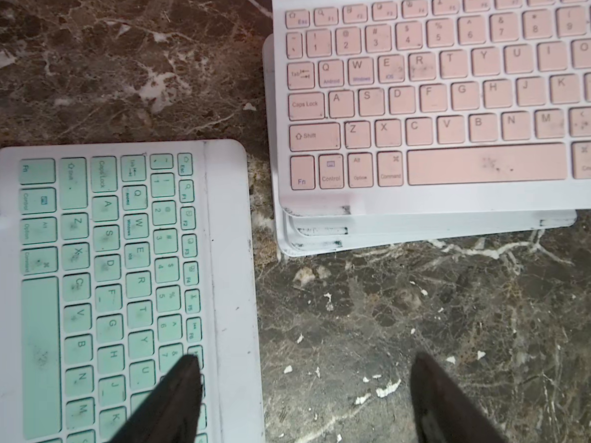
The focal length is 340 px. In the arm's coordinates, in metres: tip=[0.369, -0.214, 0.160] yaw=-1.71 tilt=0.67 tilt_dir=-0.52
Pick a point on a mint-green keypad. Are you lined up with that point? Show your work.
Mint-green keypad: at (39, 230)
Where the gripper would land, going straight down: (246, 294)
Error right in the picture ≈ -0.123 m
Error up in the picture ≈ 0.039 m
Picture right, in the arm's axes = (cos(yaw), sin(yaw)) = (cos(-1.71), sin(-1.71)) = (-0.139, -0.990)
Picture up, in the arm's axes = (-sin(yaw), cos(yaw)) = (0.990, -0.139)
Move = error right × picture right + error up × picture up = -0.123 × (-0.139, -0.990) + 0.039 × (0.990, -0.139) = (0.056, 0.116) m
Target = tip + move = (0.369, -0.214) + (0.056, 0.116) = (0.425, -0.098) m
Length of the move = √(0.056² + 0.116²) = 0.129 m
Lined up (within 0.02 m)? 0.129 ≥ 0.02, so no
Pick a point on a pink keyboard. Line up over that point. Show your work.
Pink keyboard: at (448, 88)
Where the gripper would land, going straight down: (246, 294)
Error right in the picture ≈ 0.094 m
Error up in the picture ≈ 0.108 m
Picture right, in the arm's axes = (cos(yaw), sin(yaw)) = (cos(-1.71), sin(-1.71)) = (-0.139, -0.990)
Picture up, in the arm's axes = (-sin(yaw), cos(yaw)) = (0.990, -0.139)
Move = error right × picture right + error up × picture up = 0.094 × (-0.139, -0.990) + 0.108 × (0.990, -0.139) = (0.094, -0.108) m
Target = tip + move = (0.369, -0.214) + (0.094, -0.108) = (0.463, -0.322) m
Length of the move = √(0.094² + (-0.108)²) = 0.143 m
Already lined up (within 0.02 m)? 0.143 ≥ 0.02, so no
